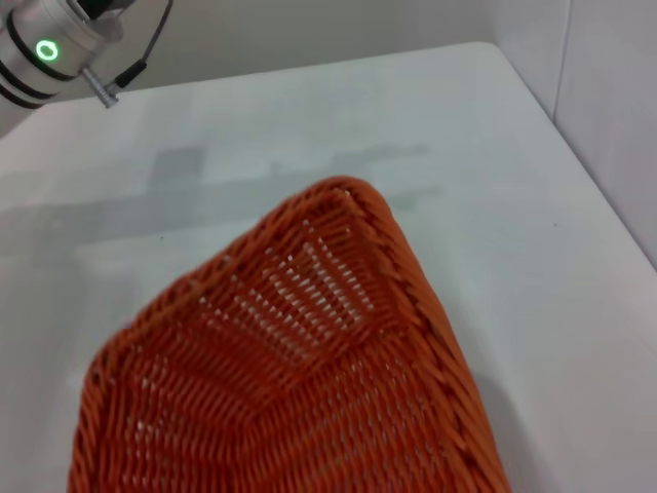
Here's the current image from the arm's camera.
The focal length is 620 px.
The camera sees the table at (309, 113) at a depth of 682mm.
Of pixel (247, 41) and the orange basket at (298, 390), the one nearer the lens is the orange basket at (298, 390).
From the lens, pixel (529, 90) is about 664mm away.
